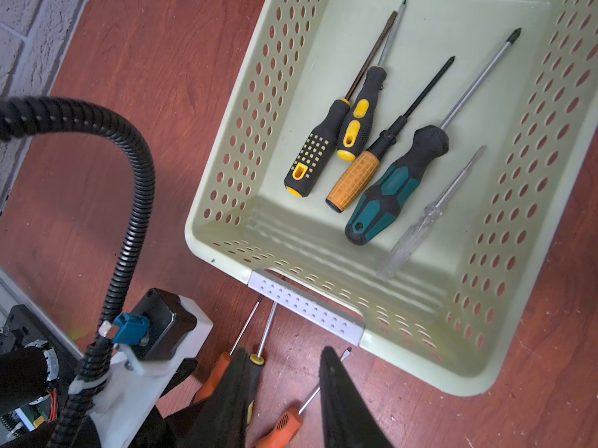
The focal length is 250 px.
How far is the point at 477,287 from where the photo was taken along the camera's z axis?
173 millimetres

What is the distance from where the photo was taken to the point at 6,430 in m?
0.308

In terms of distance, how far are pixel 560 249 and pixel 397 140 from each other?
14.2 centimetres

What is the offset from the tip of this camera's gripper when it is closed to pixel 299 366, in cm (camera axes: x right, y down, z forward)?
(0.6, 7.7, 14.5)

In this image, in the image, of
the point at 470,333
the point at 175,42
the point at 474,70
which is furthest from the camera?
the point at 175,42

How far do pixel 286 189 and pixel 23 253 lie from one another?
41.2 centimetres

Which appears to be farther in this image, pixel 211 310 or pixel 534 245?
pixel 211 310

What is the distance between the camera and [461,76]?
0.220 metres

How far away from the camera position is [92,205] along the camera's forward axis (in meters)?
0.322

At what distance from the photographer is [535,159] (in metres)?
0.161

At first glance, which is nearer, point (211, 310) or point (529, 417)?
point (529, 417)

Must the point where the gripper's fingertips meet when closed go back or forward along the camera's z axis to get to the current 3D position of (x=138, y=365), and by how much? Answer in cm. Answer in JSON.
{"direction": "forward", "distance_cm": 6.6}

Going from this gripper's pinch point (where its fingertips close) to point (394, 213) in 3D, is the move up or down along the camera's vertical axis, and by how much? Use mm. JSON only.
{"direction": "up", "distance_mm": 56}

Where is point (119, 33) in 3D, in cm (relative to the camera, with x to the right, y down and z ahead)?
(-25.0, -24.9, 33.3)

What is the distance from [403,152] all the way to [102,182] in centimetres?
36.6

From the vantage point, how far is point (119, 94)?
0.325m

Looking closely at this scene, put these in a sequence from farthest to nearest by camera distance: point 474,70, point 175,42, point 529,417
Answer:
point 175,42 → point 474,70 → point 529,417

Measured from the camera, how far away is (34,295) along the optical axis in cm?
33.9

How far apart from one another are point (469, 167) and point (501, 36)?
0.107 meters

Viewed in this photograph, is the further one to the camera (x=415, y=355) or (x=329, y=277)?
(x=329, y=277)

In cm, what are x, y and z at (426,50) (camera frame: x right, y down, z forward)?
(11.4, -14.6, 22.9)

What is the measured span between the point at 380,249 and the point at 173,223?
22.7 centimetres

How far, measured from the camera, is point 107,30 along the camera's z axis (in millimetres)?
340

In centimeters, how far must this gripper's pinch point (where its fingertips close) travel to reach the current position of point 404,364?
8.6

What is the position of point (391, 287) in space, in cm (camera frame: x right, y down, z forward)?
(7.9, 5.1, 22.2)

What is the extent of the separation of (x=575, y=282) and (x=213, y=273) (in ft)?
0.992

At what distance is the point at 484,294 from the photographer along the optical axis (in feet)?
0.532
